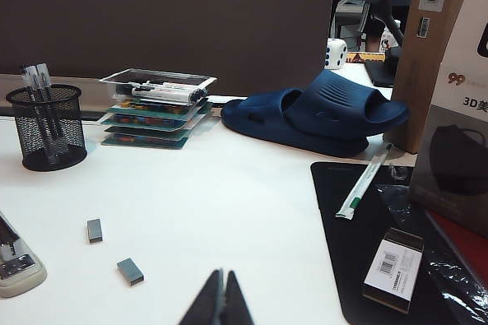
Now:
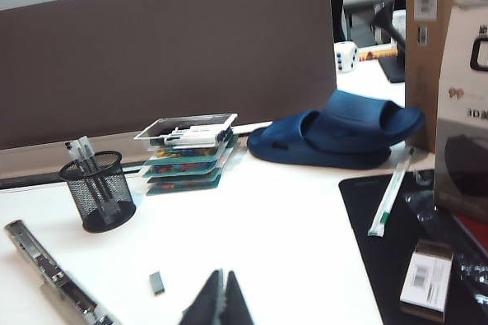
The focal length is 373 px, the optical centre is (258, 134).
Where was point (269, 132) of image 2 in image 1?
[246, 103]
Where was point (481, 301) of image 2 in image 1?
[448, 298]
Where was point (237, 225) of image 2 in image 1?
[196, 188]
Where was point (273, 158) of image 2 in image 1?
[246, 131]
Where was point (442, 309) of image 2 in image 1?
[408, 299]
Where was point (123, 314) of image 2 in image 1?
[49, 258]
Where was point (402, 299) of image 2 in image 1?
[366, 282]
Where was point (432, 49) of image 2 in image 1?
[431, 43]
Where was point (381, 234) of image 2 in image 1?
[350, 217]
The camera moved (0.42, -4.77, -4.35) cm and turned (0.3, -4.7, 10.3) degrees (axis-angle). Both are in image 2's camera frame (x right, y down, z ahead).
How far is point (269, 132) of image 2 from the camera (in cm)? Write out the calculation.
In image 1: (246, 103)
Lens distortion: small
With the camera's turn undone = (246, 103) rotated by (-0.3, 4.7, -10.3) degrees = (271, 105)
Parallax in y = 105 − 132 = -27 px
Pixels from centre = 105 − 134 = -29 px
Depth = (focal length × move down − pixels from centre × move ahead) ÷ parallax = (373 × (-4.77) − (-29) × (-4.35)) ÷ (-27) = (-1779.21 − 126.15) ÷ (-27) = -1905.36 ÷ (-27) = 70.6 cm
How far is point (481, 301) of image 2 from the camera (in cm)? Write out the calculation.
In image 1: (448, 298)
Lens distortion: small
With the camera's turn undone = (448, 298) rotated by (-0.3, 4.7, -10.3) degrees = (517, 267)
Parallax in x = 517 − 481 = 36 px
Pixels from centre = 517 − 258 = 259 px
Depth = (focal length × move right − pixels from centre × move ahead) ÷ parallax = (373 × 0.42 − 259 × (-4.35)) ÷ 36 = (156.66 − (-1126.65)) ÷ 36 = 1283.31 ÷ 36 = 35.6 cm
